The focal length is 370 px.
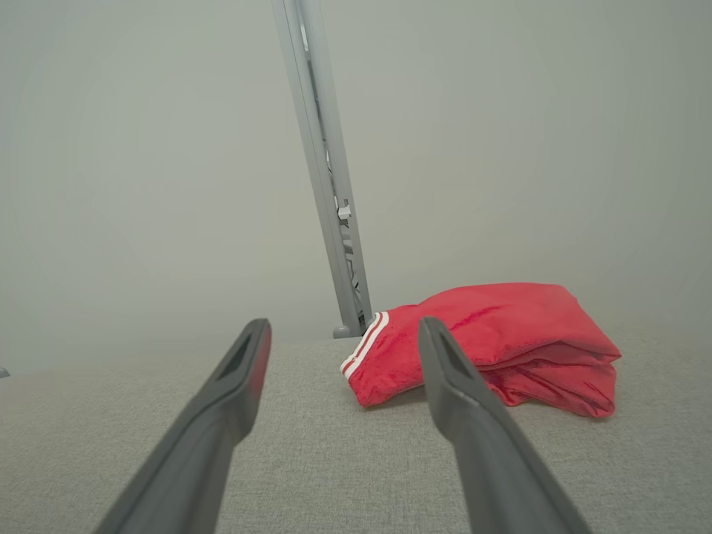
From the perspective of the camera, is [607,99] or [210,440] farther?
[607,99]

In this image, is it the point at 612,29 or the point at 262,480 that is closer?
the point at 262,480

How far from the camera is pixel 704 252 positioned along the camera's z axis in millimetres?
664

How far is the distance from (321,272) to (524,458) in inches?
27.04

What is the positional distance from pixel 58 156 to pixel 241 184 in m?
0.34

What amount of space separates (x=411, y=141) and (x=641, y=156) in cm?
38.7

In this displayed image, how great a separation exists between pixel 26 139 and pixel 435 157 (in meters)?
0.74

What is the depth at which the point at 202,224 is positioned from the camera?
0.71m

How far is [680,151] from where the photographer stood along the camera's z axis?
63.1 centimetres

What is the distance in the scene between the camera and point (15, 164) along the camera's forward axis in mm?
657

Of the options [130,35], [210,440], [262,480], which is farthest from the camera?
[130,35]

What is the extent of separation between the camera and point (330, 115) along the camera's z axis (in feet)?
2.11

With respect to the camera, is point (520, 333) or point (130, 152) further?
point (130, 152)

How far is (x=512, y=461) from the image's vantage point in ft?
0.20

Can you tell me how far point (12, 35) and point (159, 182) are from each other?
1.057ft

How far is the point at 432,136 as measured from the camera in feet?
2.17

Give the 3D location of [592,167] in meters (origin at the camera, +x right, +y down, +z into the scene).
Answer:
(0.407, -0.170, 0.653)

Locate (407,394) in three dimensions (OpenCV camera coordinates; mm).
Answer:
(53, 129, 365)

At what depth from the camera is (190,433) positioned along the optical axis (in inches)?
2.62

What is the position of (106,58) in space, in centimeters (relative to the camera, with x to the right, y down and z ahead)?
(-41.4, -34.7, 60.4)

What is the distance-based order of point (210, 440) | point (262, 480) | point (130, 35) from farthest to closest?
point (130, 35), point (262, 480), point (210, 440)

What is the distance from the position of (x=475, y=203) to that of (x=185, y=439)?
68.6cm

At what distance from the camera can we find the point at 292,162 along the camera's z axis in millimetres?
674
